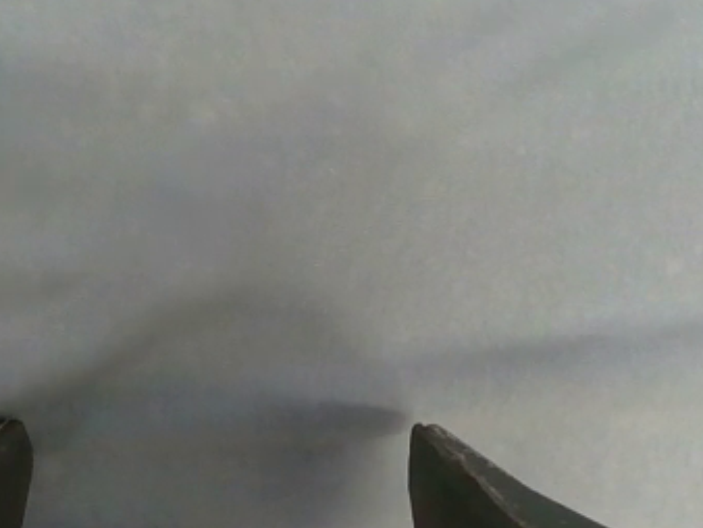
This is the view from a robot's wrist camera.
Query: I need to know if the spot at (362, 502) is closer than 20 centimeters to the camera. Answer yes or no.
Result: Yes.
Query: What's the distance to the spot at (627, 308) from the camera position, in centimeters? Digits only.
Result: 17.4
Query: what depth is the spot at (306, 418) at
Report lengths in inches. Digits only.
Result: 6.2
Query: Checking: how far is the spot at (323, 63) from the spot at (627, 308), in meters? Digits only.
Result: 0.081
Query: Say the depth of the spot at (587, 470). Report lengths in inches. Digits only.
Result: 7.0
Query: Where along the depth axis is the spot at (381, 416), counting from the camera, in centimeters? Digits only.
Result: 16.2
